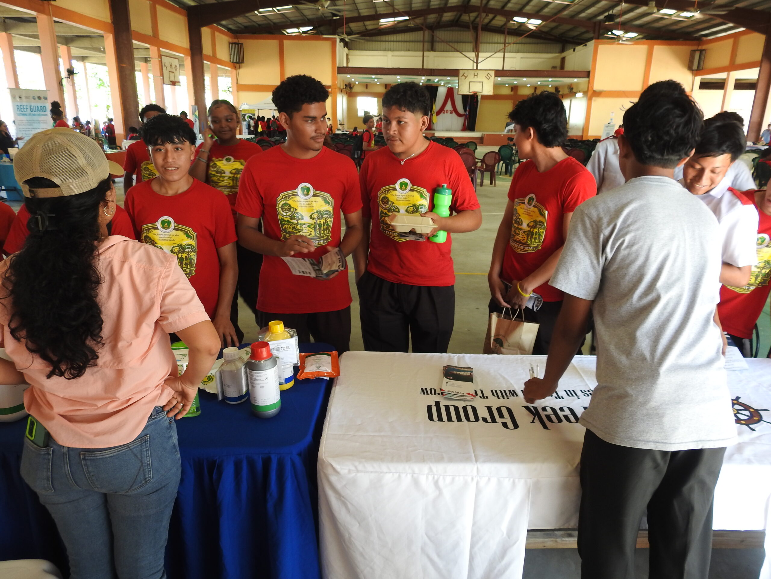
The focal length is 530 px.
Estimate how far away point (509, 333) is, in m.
2.283
